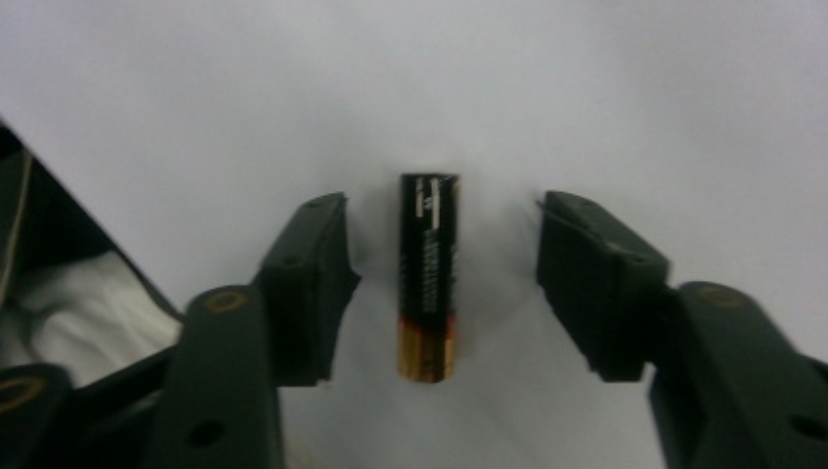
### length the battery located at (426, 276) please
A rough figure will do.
About 5 centimetres

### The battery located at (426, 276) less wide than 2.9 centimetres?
Yep

